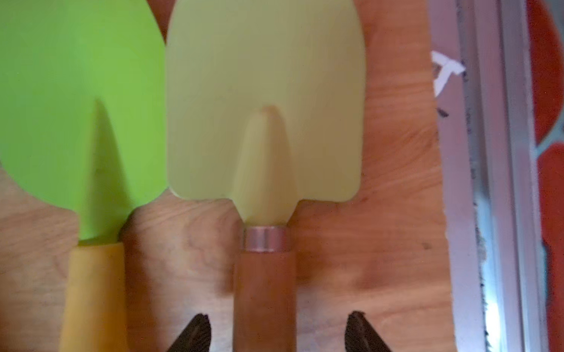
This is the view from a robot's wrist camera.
Question: What distance is there between the pale shovel at pixel (265, 119) and the frame rail at pixel (489, 198) (centimetres)? Answer in a sentence.
Answer: That's roughly 13.4 centimetres.

Question: Along the viewing direction, how far away is the pale shovel at pixel (265, 119) (centimetres)? Tell me briefly.
Answer: Roughly 9.8 centimetres from the viewpoint.

Question: What distance separates the green shovel at pixel (68, 99) from pixel (69, 167) (centimetres)? Tell me briefly.
Answer: Close to 2.3 centimetres.

Question: The frame rail at pixel (489, 198) is how far from the camera (centimetres)? Answer in a sentence.
Answer: It's roughly 14.3 centimetres from the lens.

Question: Tell me the distance from the camera to the green shovel at pixel (68, 99). In centimetres, please. Tell me briefly.
Answer: 9.4 centimetres or so.

Question: Pixel (59, 83) and pixel (549, 218): which of them is farther from the lens? Tell me briefly.
Answer: pixel (549, 218)

Question: If I drew a straight line from pixel (354, 9) to pixel (537, 256), how long would it be (centimetres)? Tell me briefly.
Answer: Roughly 16.6 centimetres in a straight line.

